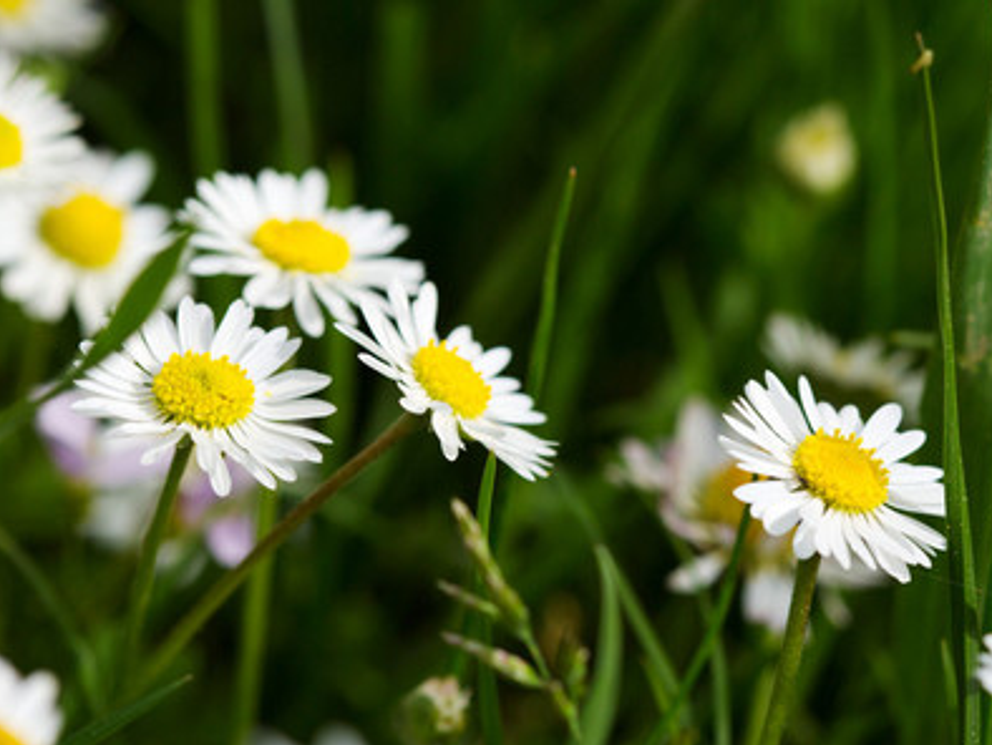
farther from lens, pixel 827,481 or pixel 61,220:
Pixel 61,220.
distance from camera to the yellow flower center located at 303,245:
0.23 m.
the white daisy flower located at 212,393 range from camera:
0.21 m.
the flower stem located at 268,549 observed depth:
0.21 m.
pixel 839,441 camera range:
0.21 m.
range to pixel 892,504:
0.22 m.
